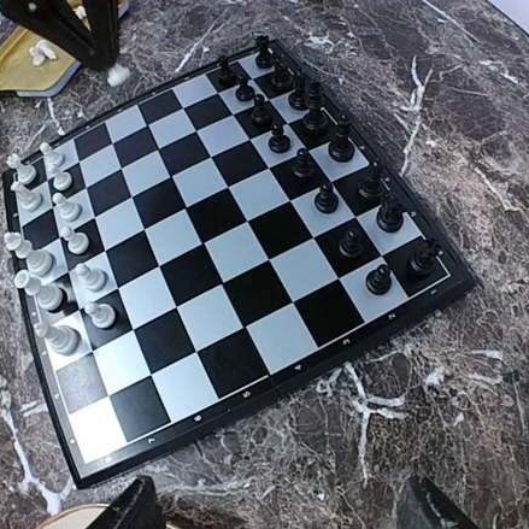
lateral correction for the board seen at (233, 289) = left 1 in
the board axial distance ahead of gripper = 7 in
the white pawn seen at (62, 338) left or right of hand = left
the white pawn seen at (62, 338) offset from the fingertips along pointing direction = 5 in
